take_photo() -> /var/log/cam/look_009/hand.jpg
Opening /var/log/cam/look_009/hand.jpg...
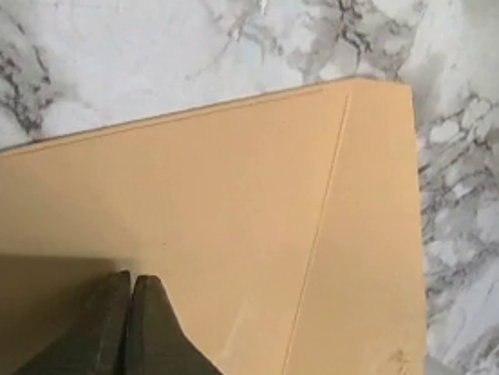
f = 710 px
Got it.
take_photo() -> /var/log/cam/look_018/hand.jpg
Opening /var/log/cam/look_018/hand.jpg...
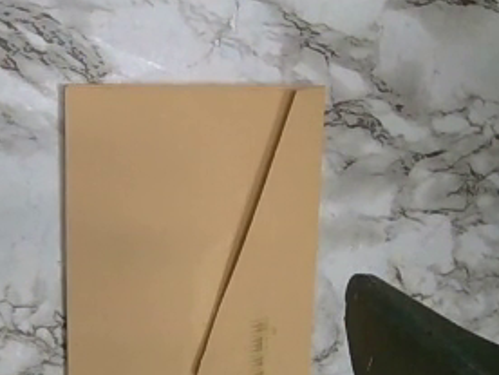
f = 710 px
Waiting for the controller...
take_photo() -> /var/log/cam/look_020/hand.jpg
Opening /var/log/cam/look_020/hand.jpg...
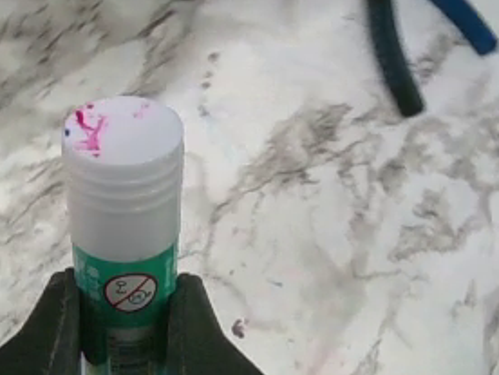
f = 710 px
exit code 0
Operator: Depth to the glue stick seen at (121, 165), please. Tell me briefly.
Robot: Estimated at 10.6cm.
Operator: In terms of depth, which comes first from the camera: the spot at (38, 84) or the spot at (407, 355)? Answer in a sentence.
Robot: It's the spot at (38, 84).
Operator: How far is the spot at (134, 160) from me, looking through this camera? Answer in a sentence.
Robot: That's 10.7cm.
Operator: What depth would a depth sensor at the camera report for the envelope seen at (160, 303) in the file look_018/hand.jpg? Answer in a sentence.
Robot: It's about 26.7cm away.
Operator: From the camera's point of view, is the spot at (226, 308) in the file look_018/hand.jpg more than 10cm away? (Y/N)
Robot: Y
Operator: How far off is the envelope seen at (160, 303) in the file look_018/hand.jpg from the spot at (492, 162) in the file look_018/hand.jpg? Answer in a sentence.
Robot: It's about 19.2cm.
